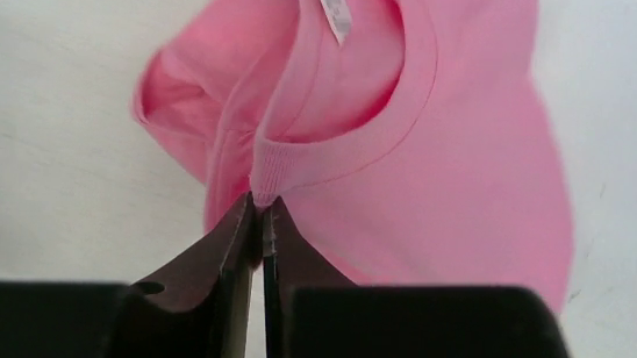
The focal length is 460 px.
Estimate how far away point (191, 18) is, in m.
0.308
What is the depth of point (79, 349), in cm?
3.0
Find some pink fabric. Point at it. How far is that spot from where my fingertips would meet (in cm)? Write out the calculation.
Where the fingertips would meet: at (260, 203), depth: about 14.9 cm
Pink fabric: at (401, 140), depth: about 28.9 cm
Forward = object depth - fingertip depth = 28.9 - 14.9 = 14.0 cm
Right of the fingertips: about 8.4 cm
Down from the fingertips: about -2.4 cm
Total distance = sqrt(forward^2 + right^2 + down^2) = sqrt(14.0^2 + 8.4^2 + (-2.4)^2) = 16.5 cm
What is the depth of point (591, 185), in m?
0.313
